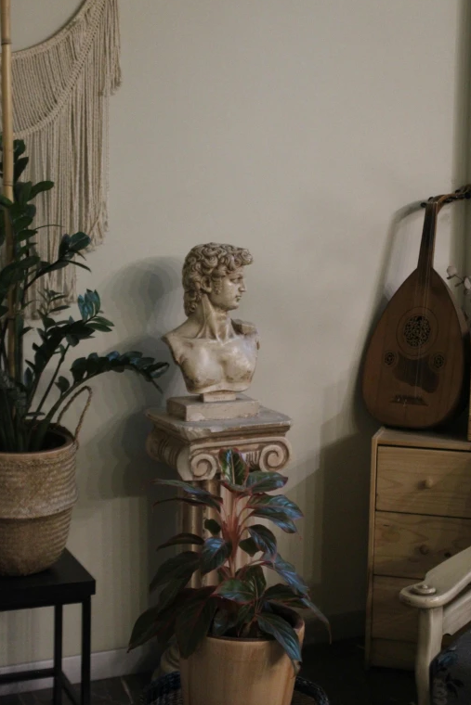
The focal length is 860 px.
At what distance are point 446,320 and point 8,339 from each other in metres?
1.39

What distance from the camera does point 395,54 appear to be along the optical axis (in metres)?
2.87

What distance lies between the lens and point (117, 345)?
256 centimetres

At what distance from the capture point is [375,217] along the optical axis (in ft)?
9.57

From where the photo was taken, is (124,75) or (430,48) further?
(430,48)

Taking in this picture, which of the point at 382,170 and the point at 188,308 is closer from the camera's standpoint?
the point at 188,308

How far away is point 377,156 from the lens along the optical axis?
2.88 m

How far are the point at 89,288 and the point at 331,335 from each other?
86cm

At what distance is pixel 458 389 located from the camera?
2740mm

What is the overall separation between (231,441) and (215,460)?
69mm

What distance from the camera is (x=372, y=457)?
8.78ft

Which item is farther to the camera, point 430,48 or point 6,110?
point 430,48

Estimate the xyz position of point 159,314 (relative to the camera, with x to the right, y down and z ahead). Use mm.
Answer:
(-232, -115, 2611)

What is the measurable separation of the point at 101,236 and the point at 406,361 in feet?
3.52

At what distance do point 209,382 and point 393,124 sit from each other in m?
1.17

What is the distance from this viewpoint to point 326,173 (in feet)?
9.22

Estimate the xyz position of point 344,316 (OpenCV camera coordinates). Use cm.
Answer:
(37, -12, 291)

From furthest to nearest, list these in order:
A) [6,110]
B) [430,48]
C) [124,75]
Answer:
[430,48] → [124,75] → [6,110]

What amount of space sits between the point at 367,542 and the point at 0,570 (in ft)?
4.54

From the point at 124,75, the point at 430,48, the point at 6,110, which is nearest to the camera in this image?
the point at 6,110

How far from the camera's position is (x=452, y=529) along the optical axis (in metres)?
2.64

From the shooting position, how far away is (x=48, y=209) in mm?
2409

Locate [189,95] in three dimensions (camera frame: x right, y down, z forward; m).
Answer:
(-0.14, -0.78, 2.58)
